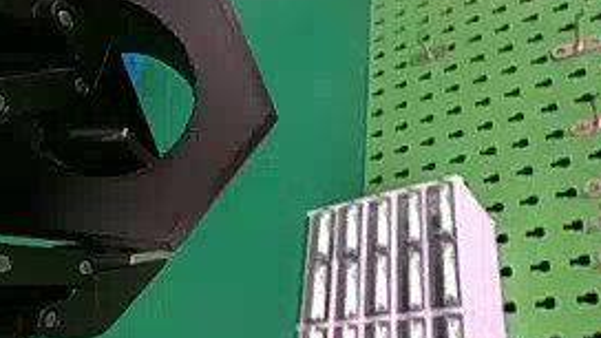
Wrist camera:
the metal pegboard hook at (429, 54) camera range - 89.9 cm
